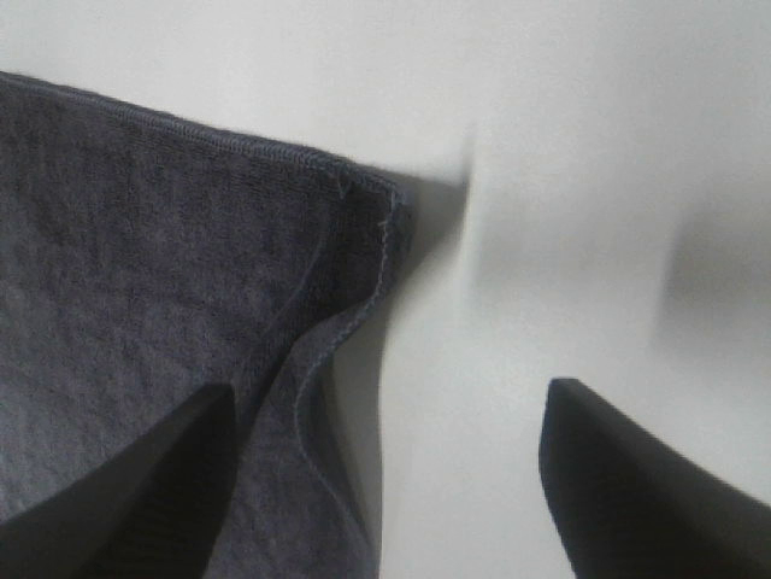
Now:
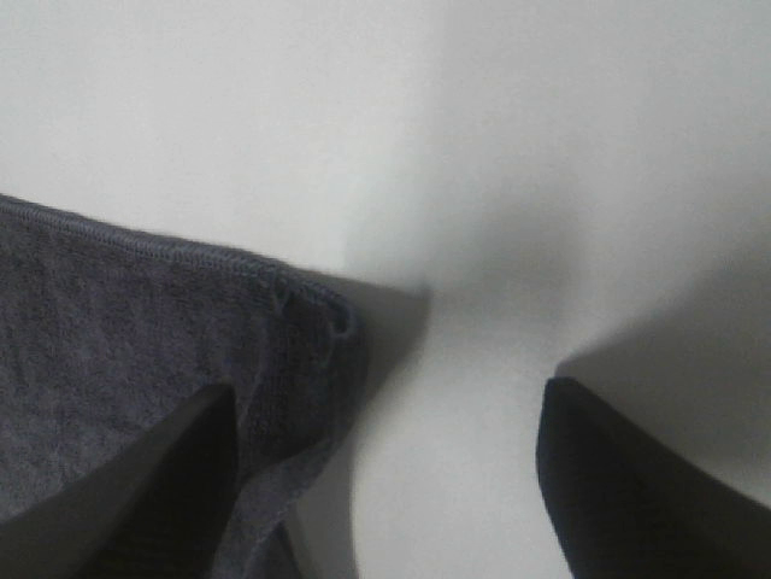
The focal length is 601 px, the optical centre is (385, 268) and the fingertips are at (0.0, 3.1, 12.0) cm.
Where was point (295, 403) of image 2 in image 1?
[345, 277]
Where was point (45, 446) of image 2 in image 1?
[110, 322]
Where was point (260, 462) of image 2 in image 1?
[311, 323]
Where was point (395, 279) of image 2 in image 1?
[442, 173]
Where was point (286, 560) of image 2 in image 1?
[321, 401]
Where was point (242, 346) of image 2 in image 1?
[304, 229]
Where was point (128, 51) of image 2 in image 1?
out of view
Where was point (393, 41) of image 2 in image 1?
out of view
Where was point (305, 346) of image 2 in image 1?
[359, 229]
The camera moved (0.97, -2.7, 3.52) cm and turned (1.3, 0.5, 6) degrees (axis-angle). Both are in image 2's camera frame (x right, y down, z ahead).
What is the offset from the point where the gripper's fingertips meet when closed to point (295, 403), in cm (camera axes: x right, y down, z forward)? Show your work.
Match in image 1: (345, 277)
Lens distortion: small
Corrected for the turn = (345, 277) rotated by (-1.3, -0.5, -6) degrees = (342, 295)
Shift in y = 295 - 403 = -108 px
Pixels from centre = 295 - 268 = 27 px
Depth = (focal length · move down - pixels from centre · move ahead) / shift = (601 · (-2.7) - 27 · 3.52) / (-108) = (-1622.7 - 95.04) / (-108) = -1717.74 / (-108) = 15.9 cm
Right of the camera = (x - centre x) · depth / focal length = (295 - 385) · 15.9 / 601 = -2.4 cm
Down from the camera = (y - centre y) · depth / focal length = (403 - 268) · 15.9 / 601 = 3.6 cm
From the fingertips = (right, down, depth) - fingertips = (-2.4, 3.6, 15.9) - (0.0, 3.1, 12.0) = (-2.4, 0.5, 3.9) cm
Would the fingertips close on that exact spot? no
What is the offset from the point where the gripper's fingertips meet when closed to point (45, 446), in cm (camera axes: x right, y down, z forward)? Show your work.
Match in image 1: (110, 322)
Lens distortion: small
Corrected for the turn = (110, 322) rotated by (-1.3, -0.5, -6) degrees = (111, 365)
Shift in y = 365 - 446 = -81 px
Pixels from centre = 365 - 268 = 97 px
Depth = (focal length · move down - pixels from centre · move ahead) / shift = (601 · (-2.7) - 97 · 3.52) / (-81) = (-1622.7 - 341.44) / (-81) = -1964.14 / (-81) = 24.2 cm
Right of the camera ≈ -13.5 cm
Down from the camera ≈ 7.1 cm
From the fingertips = (right, down, depth) - fingertips = (-13.5, 7.1, 24.2) - (0.0, 3.1, 12.0) = (-13.5, 4.0, 12.2) cm
Would the fingertips close on that exact spot? no
